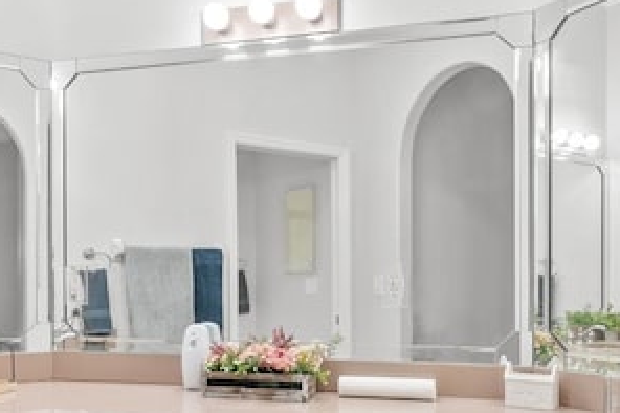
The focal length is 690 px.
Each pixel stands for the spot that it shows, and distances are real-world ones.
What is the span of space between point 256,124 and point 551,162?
3.03 feet

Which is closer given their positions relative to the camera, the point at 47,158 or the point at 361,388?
the point at 361,388

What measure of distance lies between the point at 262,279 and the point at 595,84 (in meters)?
1.11

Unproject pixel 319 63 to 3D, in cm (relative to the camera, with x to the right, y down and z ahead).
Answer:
(3, -45, 230)

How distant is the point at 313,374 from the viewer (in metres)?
2.01

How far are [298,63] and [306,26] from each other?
0.43 ft

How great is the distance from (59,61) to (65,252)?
69 cm

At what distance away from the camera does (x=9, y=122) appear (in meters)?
2.40

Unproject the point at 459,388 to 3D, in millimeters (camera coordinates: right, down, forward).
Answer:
(445, 546, 2014)

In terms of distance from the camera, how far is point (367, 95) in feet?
7.37

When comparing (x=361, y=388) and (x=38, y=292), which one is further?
(x=38, y=292)

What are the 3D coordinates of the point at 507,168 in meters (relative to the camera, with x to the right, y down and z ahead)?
(0.58, -0.10, 2.10)

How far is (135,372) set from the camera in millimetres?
2263

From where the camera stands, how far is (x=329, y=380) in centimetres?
210

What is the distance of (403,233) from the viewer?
7.08ft

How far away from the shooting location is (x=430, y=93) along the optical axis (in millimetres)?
2200

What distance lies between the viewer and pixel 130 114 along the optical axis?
95.7 inches

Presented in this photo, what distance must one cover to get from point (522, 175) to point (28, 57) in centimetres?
173

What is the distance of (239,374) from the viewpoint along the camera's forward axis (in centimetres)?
200

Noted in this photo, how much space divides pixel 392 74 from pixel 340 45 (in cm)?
20
